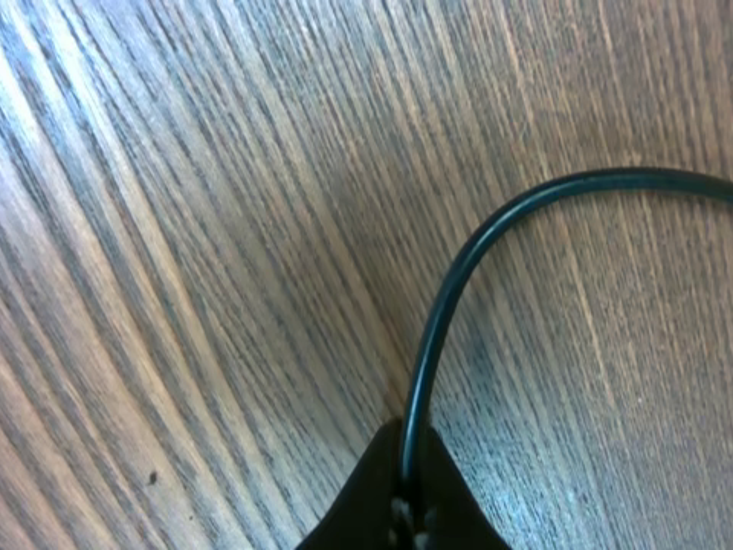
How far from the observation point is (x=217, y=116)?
7.9 cm

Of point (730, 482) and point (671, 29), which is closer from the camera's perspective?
point (671, 29)

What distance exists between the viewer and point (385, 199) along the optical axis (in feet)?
0.271

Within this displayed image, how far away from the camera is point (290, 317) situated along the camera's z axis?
8.9 cm

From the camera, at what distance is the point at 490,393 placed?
0.308ft

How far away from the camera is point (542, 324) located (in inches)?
3.51

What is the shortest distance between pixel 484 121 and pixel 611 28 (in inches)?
0.94

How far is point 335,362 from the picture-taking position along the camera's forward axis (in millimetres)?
92

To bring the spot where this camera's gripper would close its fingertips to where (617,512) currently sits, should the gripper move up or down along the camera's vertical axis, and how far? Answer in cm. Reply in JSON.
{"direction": "down", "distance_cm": 1.8}

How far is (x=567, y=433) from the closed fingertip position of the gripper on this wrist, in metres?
0.033

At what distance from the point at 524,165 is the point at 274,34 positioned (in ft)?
0.144

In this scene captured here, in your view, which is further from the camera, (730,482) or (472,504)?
(730,482)

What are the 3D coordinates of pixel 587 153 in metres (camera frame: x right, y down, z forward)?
(0.037, -0.020, 0.079)

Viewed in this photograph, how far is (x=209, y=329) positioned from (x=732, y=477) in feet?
0.370

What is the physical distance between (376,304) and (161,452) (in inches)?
2.03

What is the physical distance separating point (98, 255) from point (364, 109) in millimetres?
51

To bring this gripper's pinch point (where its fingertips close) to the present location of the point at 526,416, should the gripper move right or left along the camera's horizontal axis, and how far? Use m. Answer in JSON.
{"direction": "right", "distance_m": 0.023}

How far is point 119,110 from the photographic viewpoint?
79mm

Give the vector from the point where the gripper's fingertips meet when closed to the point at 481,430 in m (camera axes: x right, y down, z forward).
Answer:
(0.015, -0.003, 0.001)

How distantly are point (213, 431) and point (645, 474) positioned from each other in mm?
89

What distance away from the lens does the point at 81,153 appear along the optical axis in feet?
0.267

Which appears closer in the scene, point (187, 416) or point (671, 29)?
point (671, 29)

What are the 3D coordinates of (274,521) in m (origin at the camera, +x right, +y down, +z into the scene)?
(-0.019, 0.051, 0.104)

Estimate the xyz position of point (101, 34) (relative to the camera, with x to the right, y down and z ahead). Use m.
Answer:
(-0.039, -0.035, 0.076)

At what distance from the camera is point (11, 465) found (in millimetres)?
100
